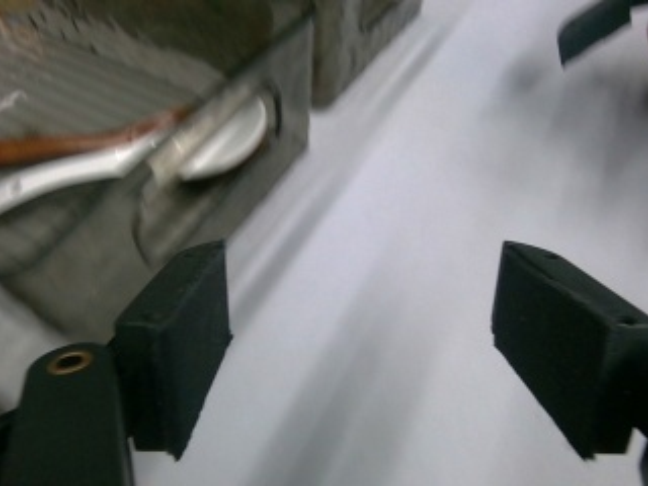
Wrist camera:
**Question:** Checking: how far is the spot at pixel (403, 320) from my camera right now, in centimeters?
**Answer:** about 18.4 cm

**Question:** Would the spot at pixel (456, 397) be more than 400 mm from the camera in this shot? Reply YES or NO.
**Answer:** NO

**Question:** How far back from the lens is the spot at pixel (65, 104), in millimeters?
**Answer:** about 248 mm

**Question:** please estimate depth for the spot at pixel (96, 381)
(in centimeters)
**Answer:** about 6.1 cm

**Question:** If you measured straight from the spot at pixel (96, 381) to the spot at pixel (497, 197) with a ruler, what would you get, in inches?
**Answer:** about 8.2 in

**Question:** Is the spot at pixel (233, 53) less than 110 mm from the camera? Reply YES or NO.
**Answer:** NO

